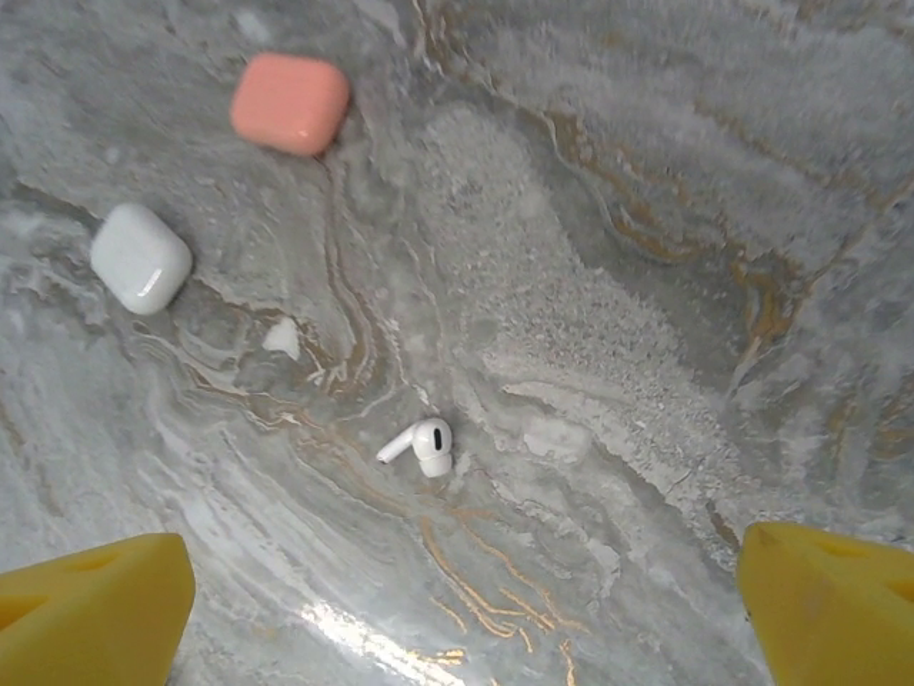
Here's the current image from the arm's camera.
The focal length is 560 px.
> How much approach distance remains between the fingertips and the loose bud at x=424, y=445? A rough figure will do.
10 centimeters forward.
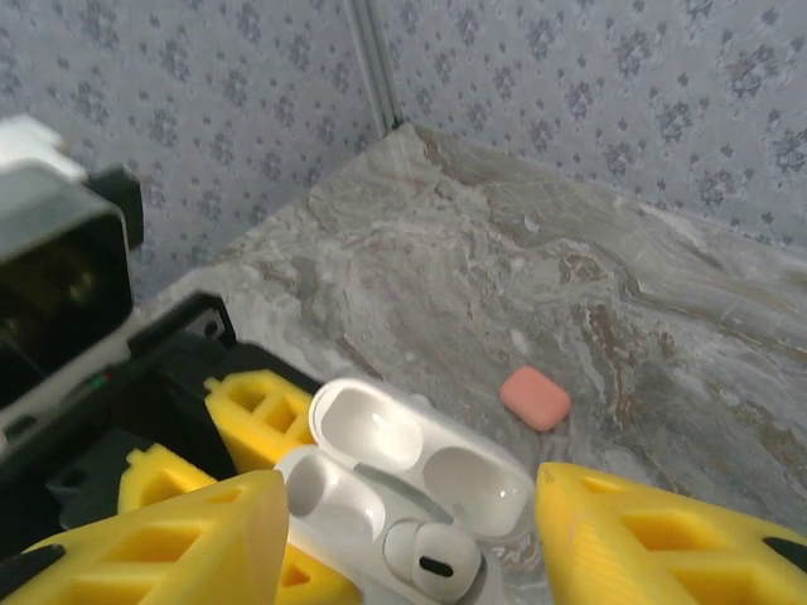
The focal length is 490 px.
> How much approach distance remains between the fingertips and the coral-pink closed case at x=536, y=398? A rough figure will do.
28 centimeters forward.
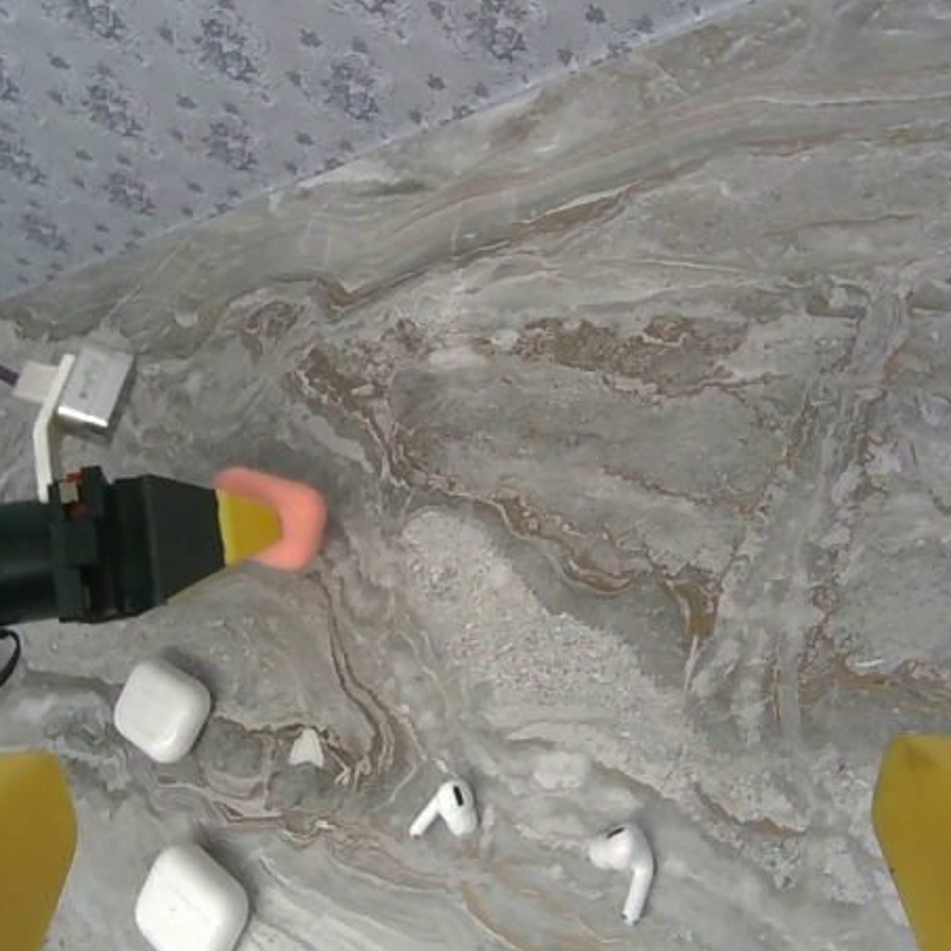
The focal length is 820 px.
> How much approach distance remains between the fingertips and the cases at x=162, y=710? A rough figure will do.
26 centimeters forward.
